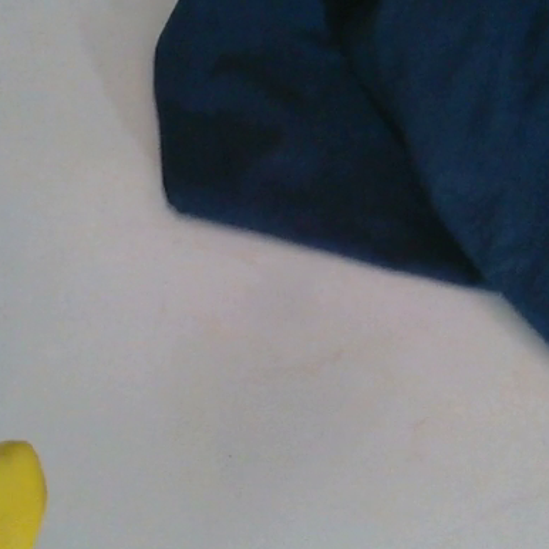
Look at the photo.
The navy shirt at (x=491, y=134) is the target. How far do I shift sideways and vertically to align?
right 0.062 m; up 0.027 m

What's the approach-axis offset to the navy shirt at (x=491, y=134) from the fingertips?
0.126 m

